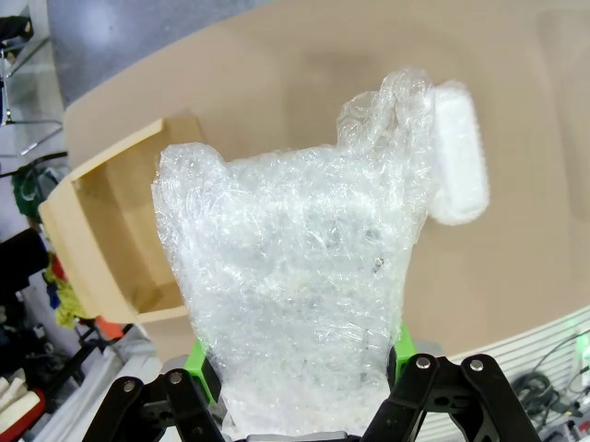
What's the additional depth of the point at (64, 363) compared with the point at (61, 72)? Answer: ~0.60 m
Find the depth of the open brown cardboard box near (100, 230). Answer: ~0.44 m
From the camera, how far is the point at (137, 26)? Answer: ~1.24 m
Distance from the point at (40, 96) to the point at (61, 94)? Answer: ~0.20 m
